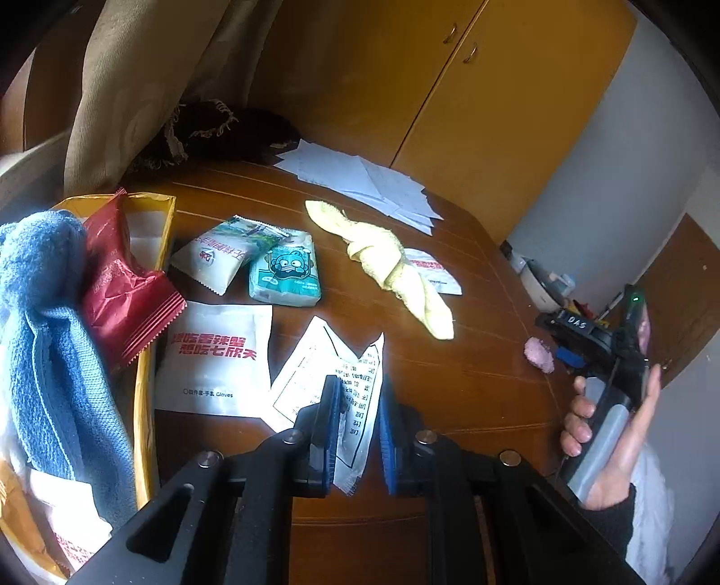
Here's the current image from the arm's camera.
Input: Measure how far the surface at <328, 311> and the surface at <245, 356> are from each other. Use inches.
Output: 4 inches.
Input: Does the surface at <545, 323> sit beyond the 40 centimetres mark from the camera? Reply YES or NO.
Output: NO.
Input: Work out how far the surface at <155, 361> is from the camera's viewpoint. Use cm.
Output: 14 centimetres.
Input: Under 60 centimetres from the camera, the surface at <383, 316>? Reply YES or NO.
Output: YES.
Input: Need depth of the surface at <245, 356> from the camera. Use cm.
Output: 17 centimetres.
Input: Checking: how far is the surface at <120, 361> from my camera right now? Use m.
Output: 0.09 metres.
